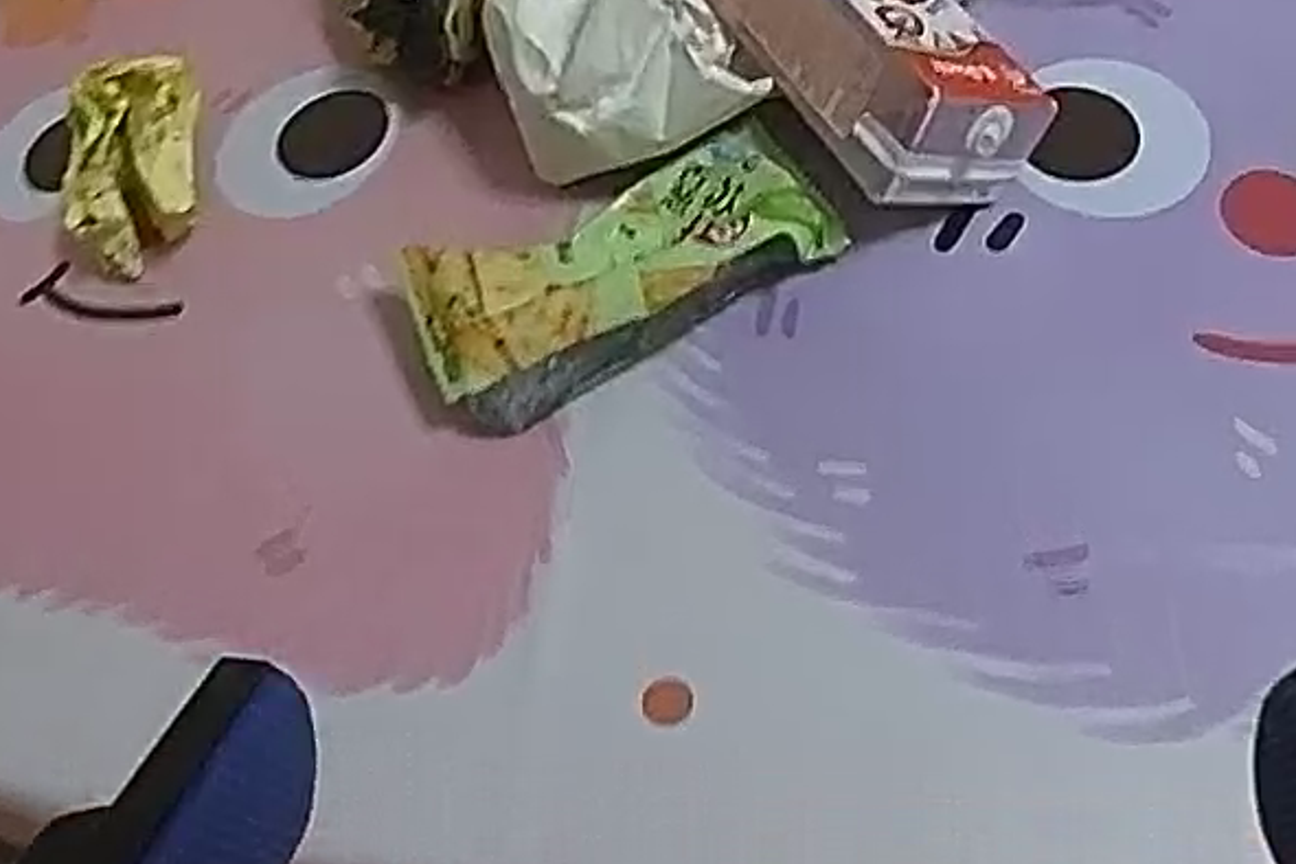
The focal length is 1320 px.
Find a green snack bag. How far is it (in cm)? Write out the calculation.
Position in the image: (601, 264)
Opposite edges: (420, 361), (801, 171)
Apparent size = sqrt((801 - 420)**2 + (361 - 171)**2) = 426 px
True size ~ 13.9 cm
Depth = focal length * true size / apparent size = 1320 * 13.9 / 426 = 43.1 cm
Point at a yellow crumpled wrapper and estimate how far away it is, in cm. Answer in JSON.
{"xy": [134, 167], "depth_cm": 44.4}
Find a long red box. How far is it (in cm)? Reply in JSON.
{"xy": [858, 14], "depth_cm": 42.9}
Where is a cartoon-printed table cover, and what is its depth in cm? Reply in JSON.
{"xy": [955, 577], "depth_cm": 37.9}
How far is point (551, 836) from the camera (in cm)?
33.5
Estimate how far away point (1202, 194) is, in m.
0.448
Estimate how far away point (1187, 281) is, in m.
0.429
